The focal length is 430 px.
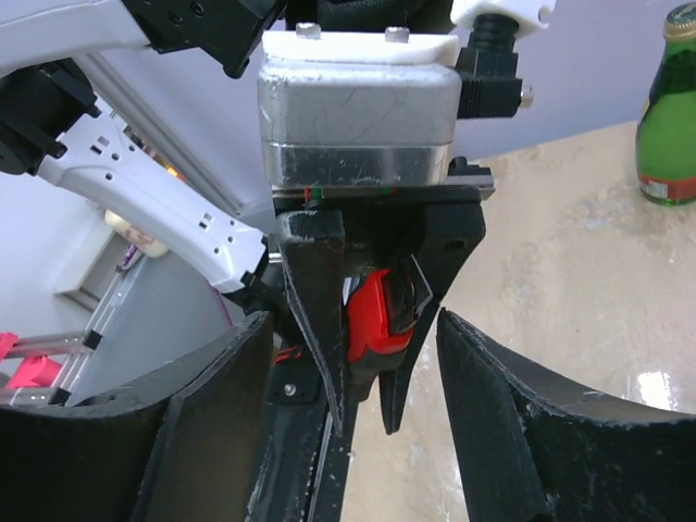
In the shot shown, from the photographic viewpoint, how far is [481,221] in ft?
0.471

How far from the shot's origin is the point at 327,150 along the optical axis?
0.087 metres

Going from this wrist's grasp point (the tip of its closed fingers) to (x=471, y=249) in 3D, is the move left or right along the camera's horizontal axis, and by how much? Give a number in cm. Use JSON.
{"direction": "right", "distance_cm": 4.2}

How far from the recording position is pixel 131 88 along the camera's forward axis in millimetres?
654

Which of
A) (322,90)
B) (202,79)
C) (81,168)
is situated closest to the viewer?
(322,90)

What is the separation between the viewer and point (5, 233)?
2.070 m

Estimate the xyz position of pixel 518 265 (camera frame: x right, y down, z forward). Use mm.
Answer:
(181, -2, 478)

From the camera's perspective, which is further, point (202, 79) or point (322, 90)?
point (202, 79)

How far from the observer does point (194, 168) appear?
29.43 inches

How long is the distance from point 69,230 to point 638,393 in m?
2.716

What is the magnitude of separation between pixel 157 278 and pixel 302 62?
82.8 cm

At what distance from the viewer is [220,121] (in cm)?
67.4

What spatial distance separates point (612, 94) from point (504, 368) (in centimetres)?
56.2

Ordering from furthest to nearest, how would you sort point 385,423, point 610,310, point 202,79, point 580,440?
1. point 202,79
2. point 610,310
3. point 385,423
4. point 580,440

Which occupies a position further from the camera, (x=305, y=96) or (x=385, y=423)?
(x=385, y=423)

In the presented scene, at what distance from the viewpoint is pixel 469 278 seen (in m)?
0.498

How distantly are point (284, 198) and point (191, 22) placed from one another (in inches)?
3.76

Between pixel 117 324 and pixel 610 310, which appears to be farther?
pixel 117 324

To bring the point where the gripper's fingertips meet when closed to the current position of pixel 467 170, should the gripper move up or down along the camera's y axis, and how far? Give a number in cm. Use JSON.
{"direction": "up", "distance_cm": 5.3}

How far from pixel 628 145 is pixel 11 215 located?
8.493 feet

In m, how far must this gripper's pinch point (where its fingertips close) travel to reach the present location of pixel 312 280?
0.020

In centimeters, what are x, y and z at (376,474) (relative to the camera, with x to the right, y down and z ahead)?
(2.0, 20.1, 41.4)

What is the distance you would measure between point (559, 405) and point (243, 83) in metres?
0.644

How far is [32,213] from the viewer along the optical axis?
85.87 inches

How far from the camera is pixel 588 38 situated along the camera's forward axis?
47.9cm

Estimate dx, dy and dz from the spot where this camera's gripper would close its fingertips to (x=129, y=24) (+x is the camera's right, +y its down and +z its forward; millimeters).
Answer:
(-103, -130, 45)

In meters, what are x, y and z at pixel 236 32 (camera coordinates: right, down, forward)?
(-0.049, -0.097, 0.174)
